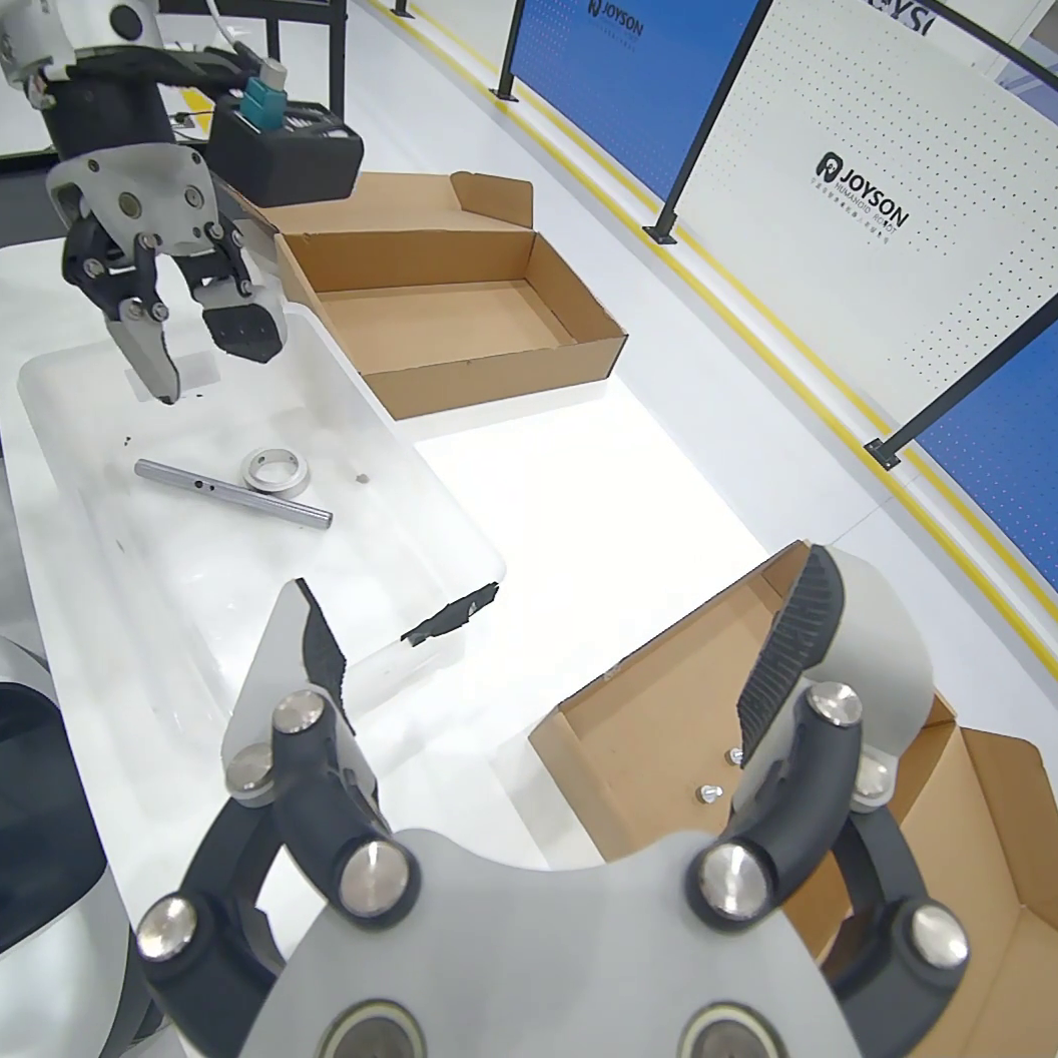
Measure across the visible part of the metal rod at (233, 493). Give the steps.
True size ≈ 14.9 cm
Opposite edges: (136, 465), (331, 523)
Size in the image = √((331 − 136)² + (523 − 465)²) = 203 px
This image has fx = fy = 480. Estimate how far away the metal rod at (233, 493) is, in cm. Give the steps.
Distance from the camera = focal length × true size ÷ size in the image = 480 × 14.9 ÷ 203 = 35.2 cm
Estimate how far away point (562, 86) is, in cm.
214.8
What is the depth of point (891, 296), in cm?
163.2
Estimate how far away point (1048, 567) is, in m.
1.562
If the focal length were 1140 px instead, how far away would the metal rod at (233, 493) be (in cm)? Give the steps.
Distance from the camera = focal length × true size ÷ size in the image = 1140 × 14.9 ÷ 203 = 83.7 cm
